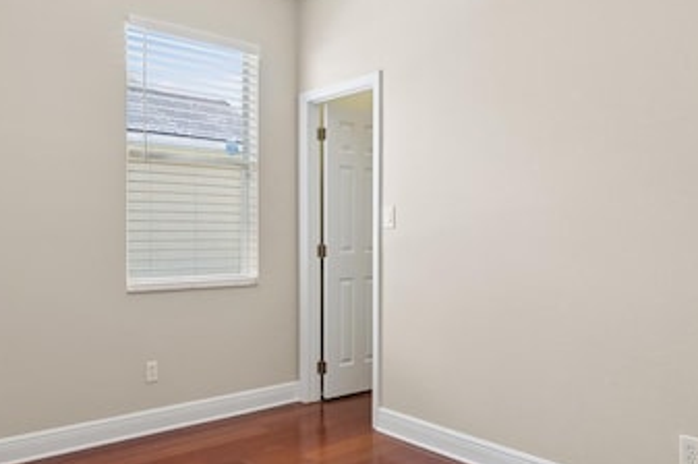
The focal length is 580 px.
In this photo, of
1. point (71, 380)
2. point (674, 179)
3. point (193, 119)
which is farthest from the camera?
point (193, 119)

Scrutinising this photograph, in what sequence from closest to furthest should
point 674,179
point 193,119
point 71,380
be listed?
point 674,179 → point 71,380 → point 193,119

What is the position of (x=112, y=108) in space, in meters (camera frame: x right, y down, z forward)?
(-1.38, -0.71, 3.23)

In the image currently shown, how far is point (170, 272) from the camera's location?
3527 millimetres

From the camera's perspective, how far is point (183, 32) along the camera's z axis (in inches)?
139

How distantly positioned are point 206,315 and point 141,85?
4.85 ft

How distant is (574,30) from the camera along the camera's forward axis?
2.80m

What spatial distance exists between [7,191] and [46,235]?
0.99ft

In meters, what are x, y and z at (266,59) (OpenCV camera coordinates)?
(-0.59, -1.19, 4.00)

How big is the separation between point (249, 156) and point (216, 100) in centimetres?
43

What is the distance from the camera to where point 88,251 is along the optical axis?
10.2 feet

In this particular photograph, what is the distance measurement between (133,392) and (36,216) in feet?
3.85

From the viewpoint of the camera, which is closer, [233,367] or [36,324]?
[36,324]

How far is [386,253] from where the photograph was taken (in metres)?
3.62

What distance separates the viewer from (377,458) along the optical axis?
3158 mm

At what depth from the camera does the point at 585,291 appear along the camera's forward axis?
2752mm

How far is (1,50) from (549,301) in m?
2.99

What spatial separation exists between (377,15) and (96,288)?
2354 mm

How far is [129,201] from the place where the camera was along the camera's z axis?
3325 millimetres

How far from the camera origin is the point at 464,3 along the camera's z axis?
321 centimetres

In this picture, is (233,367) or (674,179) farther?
(233,367)

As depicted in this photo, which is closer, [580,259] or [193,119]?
[580,259]

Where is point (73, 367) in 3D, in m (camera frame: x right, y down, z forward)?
(-1.54, 0.76, 3.05)
